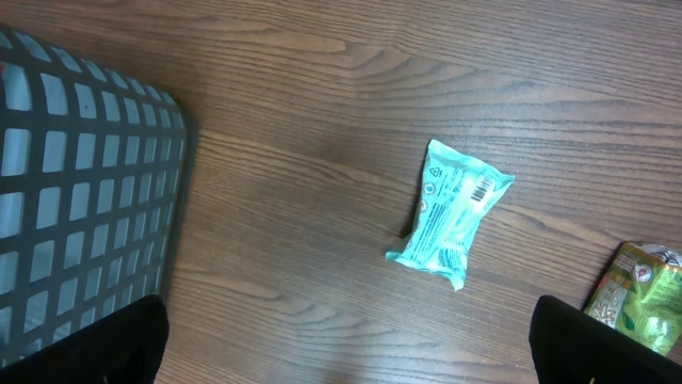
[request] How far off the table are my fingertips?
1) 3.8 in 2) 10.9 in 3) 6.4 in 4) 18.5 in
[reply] 2) 10.9 in
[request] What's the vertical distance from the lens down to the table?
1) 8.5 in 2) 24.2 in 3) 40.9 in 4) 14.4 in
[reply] 4) 14.4 in
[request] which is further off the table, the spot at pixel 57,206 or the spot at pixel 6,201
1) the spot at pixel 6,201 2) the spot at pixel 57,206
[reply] 1) the spot at pixel 6,201
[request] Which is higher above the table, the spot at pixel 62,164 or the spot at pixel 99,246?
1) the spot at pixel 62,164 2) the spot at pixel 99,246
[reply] 1) the spot at pixel 62,164
